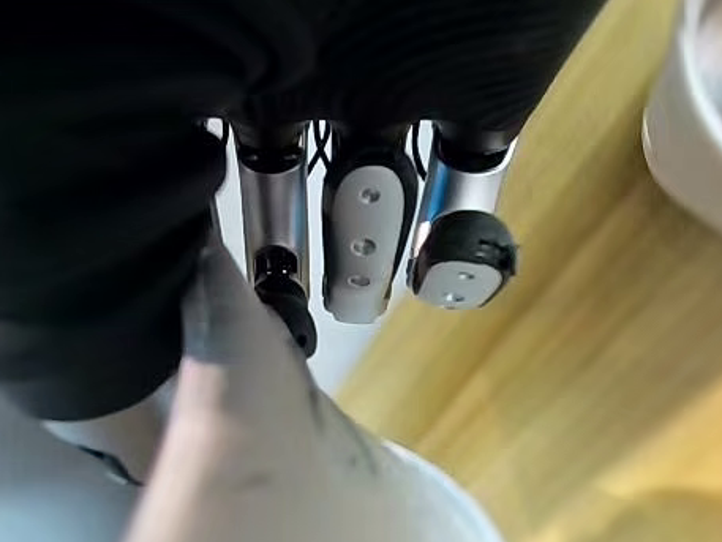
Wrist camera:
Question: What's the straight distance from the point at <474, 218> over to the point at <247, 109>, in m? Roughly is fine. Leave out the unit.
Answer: 0.06

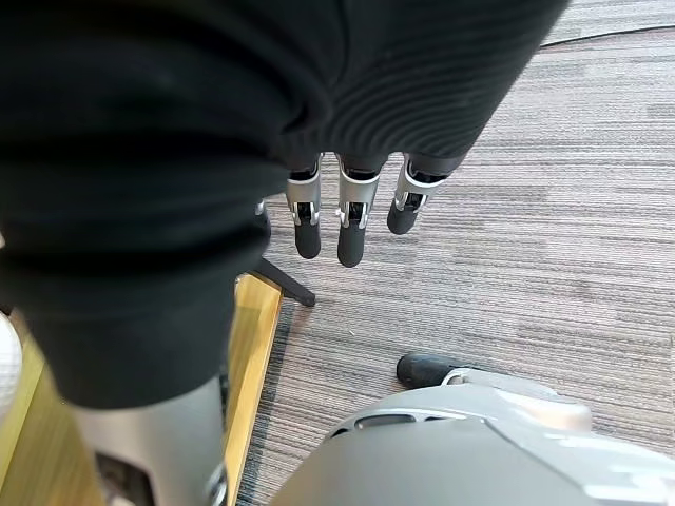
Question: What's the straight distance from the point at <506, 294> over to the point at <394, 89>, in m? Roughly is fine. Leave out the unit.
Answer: 0.54

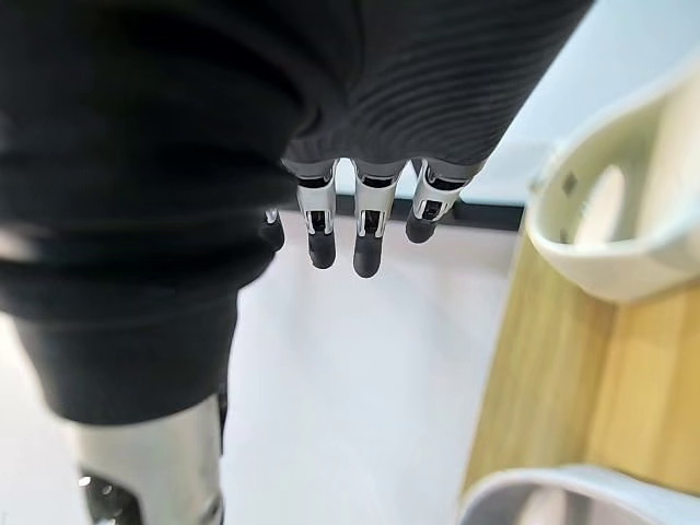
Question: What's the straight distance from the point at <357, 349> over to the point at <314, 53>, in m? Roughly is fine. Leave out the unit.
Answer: 0.38

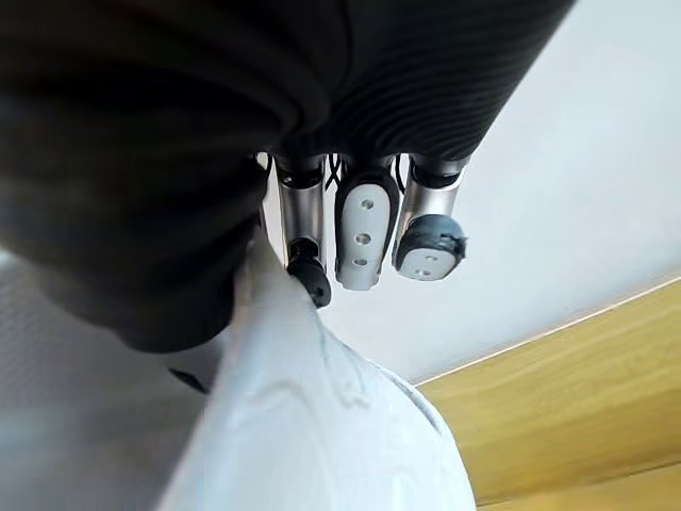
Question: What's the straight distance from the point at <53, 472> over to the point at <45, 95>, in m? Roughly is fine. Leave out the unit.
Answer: 0.07

